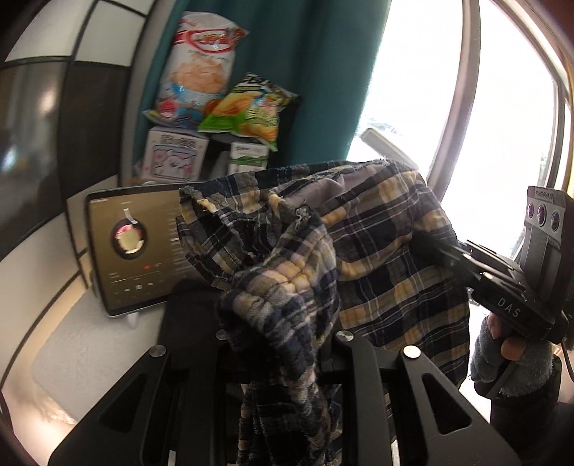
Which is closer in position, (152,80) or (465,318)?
(465,318)

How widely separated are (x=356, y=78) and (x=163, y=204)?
42.1 centimetres

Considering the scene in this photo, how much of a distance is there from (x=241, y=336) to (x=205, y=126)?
427 millimetres

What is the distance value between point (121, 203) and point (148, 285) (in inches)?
4.97

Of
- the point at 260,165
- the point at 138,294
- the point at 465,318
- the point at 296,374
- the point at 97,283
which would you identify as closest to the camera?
the point at 296,374

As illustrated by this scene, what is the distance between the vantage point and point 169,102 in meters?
0.325

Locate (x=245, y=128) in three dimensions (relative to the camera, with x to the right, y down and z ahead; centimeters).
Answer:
(-7.4, -20.5, 37.6)

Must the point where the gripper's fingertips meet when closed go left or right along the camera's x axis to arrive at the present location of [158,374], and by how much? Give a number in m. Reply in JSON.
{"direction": "left", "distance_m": 0.039}

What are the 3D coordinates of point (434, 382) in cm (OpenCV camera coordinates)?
(4.8, 4.6, 4.6)

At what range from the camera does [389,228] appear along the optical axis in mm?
144

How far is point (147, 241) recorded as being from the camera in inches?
10.94

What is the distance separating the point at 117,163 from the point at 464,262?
0.587 meters

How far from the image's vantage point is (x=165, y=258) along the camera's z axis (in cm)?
30.0

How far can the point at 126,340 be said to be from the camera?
23.0cm

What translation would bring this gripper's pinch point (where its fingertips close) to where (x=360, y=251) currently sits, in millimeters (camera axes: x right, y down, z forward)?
(52, -25, 14)

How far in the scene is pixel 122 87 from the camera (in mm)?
281

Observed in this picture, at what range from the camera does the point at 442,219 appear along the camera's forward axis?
14.4 cm

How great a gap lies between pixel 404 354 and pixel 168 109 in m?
0.477

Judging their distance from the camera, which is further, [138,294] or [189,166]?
[189,166]

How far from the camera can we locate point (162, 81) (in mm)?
306

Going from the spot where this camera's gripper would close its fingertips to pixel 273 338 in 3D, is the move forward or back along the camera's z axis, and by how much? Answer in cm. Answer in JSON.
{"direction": "back", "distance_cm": 7.2}

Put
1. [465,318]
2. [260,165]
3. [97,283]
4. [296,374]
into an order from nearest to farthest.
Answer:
[296,374], [465,318], [97,283], [260,165]

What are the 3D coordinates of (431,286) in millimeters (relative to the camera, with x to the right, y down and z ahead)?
(120, 40, 148)

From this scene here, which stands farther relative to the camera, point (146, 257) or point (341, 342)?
point (146, 257)

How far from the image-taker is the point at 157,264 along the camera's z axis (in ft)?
0.956

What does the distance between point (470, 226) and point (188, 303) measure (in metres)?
0.988

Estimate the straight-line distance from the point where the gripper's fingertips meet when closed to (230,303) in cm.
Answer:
7.1
